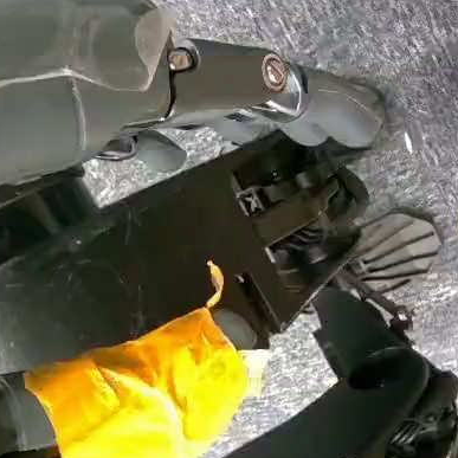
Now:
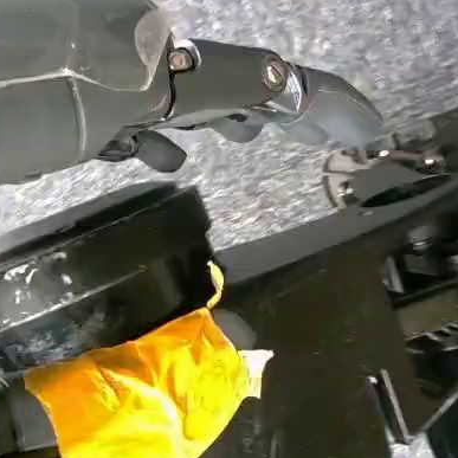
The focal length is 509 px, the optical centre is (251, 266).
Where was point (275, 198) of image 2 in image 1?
hidden
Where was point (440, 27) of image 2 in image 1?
[298, 19]
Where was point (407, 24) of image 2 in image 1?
[269, 19]
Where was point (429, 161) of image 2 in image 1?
hidden
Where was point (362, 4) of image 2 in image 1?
[227, 6]
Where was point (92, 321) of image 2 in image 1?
out of view
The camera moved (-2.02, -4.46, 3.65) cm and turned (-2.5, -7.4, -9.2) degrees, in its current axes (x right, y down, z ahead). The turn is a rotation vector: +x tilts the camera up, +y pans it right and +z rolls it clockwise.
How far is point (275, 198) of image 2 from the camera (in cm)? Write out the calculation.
Same point in image 1: hidden, so can't triangulate
Estimated depth: about 65.1 cm
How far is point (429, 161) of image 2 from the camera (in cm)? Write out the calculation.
Same point in image 1: hidden, so can't triangulate
Estimated depth: about 52.6 cm
